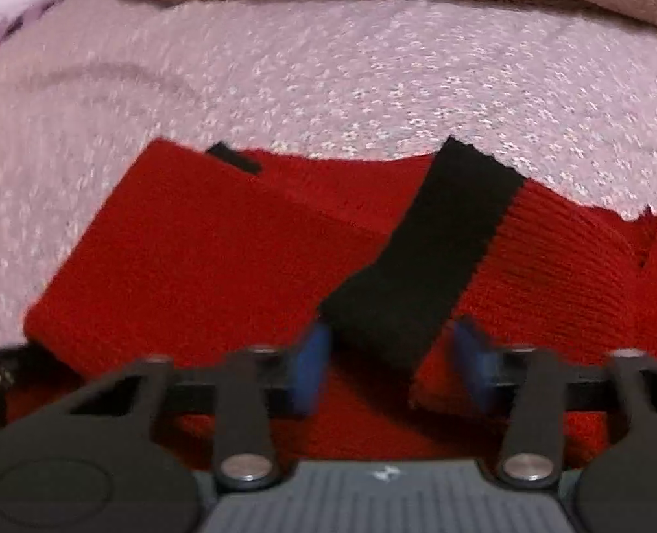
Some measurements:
**Question:** what is distance of the surface at (340, 337) to the camera
**Answer:** Approx. 155 millimeters.

**Question:** Say the depth of the surface at (309, 188).
**Answer:** Approx. 263 millimeters.

**Question:** Is it the surface at (181, 45) or the surface at (451, 399) that's farther from the camera?
**Answer:** The surface at (181, 45).

**Question:** Give me the depth of the surface at (96, 101).
**Answer:** Approx. 402 millimeters.

**Question:** Which is nearest the camera out of the surface at (622, 144) and the surface at (178, 293)?
**Answer:** The surface at (178, 293).

